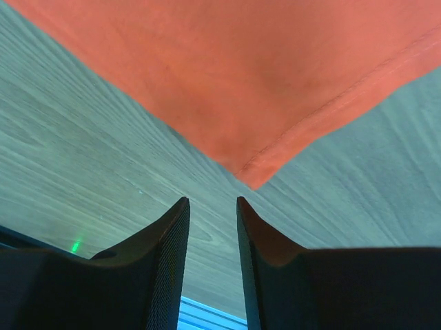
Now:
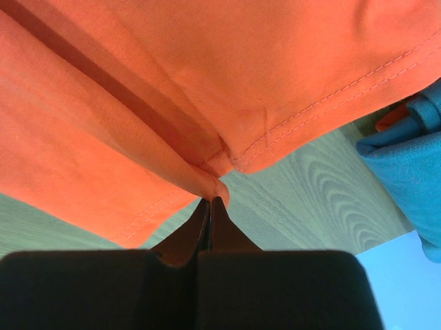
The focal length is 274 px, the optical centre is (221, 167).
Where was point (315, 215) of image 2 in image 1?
out of view
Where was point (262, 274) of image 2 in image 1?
on the gripper
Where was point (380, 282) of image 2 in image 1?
out of view
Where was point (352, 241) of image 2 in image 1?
out of view
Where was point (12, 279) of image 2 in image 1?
on the gripper
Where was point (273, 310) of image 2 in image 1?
on the gripper
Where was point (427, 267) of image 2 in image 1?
out of view
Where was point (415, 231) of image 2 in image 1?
out of view
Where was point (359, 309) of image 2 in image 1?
on the gripper
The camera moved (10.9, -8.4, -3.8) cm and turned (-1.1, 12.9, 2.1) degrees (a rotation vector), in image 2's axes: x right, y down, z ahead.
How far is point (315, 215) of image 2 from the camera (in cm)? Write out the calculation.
Match in image 1: out of view, so can't triangulate
Depth by eye ~ 23.5 cm
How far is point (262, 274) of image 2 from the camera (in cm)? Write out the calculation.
Match in image 1: it moves with the camera, so can't triangulate
Depth by eye ~ 3.2 cm
